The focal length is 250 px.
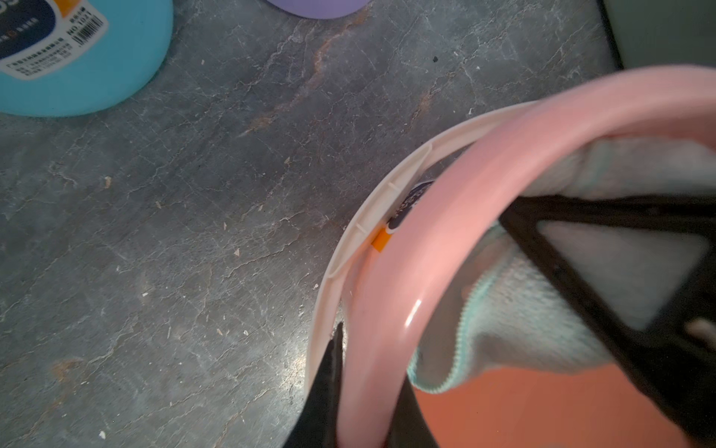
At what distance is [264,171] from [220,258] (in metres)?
0.082

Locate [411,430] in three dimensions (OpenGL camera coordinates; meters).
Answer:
(0.013, -0.050, -0.062)

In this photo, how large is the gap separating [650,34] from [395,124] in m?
0.321

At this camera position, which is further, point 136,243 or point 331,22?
point 331,22

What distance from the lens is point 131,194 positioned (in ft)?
0.675

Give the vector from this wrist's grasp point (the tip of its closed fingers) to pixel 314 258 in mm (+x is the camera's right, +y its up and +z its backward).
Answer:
(-44, 14, -142)

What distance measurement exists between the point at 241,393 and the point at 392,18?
0.367 meters

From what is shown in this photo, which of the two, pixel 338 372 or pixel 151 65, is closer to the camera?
pixel 338 372

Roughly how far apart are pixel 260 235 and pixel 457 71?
0.260m

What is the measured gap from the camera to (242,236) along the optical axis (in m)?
0.224

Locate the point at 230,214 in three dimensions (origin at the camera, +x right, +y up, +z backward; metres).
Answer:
(-0.116, 0.003, -0.222)

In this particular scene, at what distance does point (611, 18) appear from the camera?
1.034ft

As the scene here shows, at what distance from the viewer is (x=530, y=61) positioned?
0.966 ft

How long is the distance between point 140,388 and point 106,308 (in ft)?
0.220

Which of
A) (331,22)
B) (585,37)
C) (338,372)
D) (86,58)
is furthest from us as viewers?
(585,37)

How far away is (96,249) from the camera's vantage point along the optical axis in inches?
7.88

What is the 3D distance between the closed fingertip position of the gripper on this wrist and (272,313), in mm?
159

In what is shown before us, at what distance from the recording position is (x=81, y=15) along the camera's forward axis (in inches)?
5.01

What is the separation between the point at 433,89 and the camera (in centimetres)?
26.6

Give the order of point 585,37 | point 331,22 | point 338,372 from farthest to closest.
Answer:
point 585,37, point 331,22, point 338,372

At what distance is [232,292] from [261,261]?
0.035 meters

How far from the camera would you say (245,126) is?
0.738 feet

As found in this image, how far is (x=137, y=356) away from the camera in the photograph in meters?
0.206

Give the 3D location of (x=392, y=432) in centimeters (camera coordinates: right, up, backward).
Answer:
(0.8, -5.2, -6.5)

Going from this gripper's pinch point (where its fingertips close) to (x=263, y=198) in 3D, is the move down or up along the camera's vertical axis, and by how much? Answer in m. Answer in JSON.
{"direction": "up", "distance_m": 0.067}

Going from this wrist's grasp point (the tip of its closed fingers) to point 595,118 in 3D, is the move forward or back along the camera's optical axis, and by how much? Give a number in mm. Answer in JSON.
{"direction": "back", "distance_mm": 34}

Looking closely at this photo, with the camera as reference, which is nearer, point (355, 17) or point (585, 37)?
point (355, 17)
